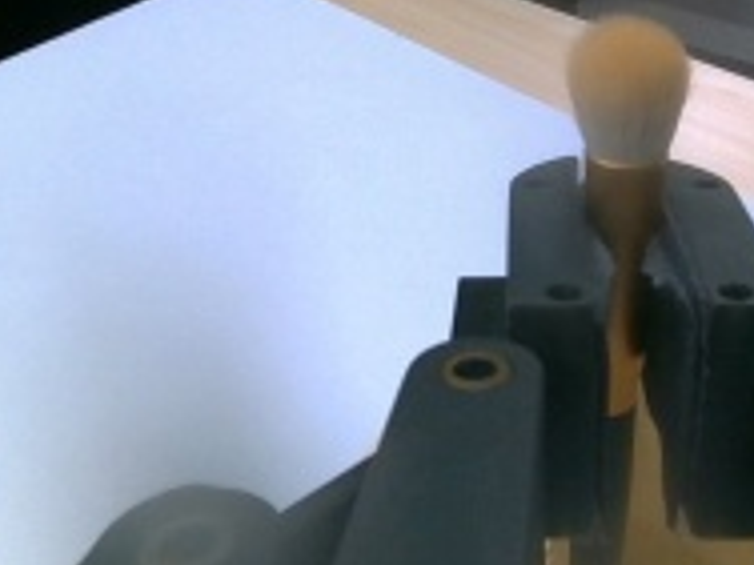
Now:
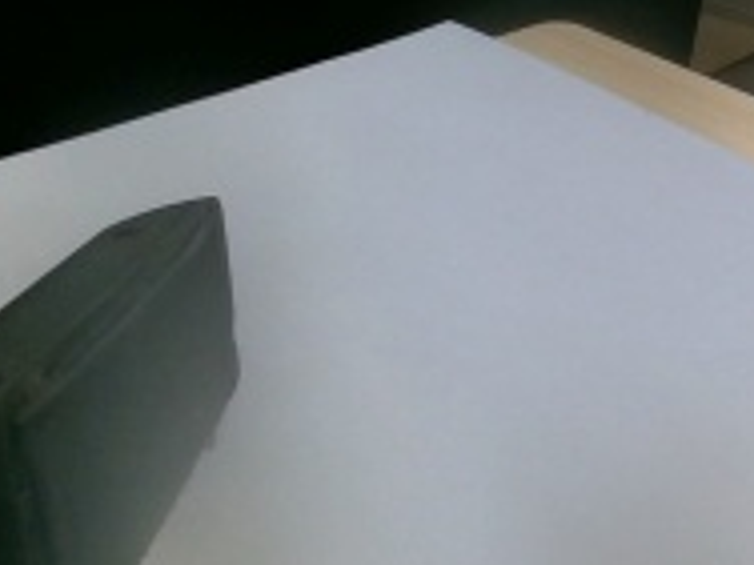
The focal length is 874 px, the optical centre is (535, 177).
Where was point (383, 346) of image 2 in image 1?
[68, 327]
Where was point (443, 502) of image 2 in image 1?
[86, 481]
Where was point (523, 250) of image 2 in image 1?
[234, 207]
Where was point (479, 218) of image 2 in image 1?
[199, 178]
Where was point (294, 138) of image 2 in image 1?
[37, 115]
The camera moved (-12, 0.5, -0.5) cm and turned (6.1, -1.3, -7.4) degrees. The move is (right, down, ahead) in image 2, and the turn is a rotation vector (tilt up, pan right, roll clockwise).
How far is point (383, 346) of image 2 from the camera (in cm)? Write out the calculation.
In image 1: (68, 327)
Lens distortion: small
Corrected for the turn = (68, 327) rotated by (-6.1, 1.3, 7.4) degrees = (62, 361)
Shift in x = 62 - 383 = -321 px
Pixels from centre = 62 - 535 = -473 px
Depth = (focal length × move right - pixels from centre × move ahead) / shift = (874 × (-12) - (-473) × (-0.5)) / (-321) = (-10488 - 236.5) / (-321) = -10724.5 / (-321) = 33.4 cm
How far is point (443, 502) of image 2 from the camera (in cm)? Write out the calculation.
In image 1: (86, 481)
Lens distortion: small
Corrected for the turn = (86, 481) rotated by (-6.1, 1.3, 7.4) degrees = (51, 523)
Shift in x = 51 - 443 = -392 px
Pixels from centre = 51 - 535 = -484 px
Depth = (focal length × move right - pixels from centre × move ahead) / shift = (874 × (-12) - (-484) × (-0.5)) / (-392) = (-10488 - 242) / (-392) = -10730 / (-392) = 27.4 cm
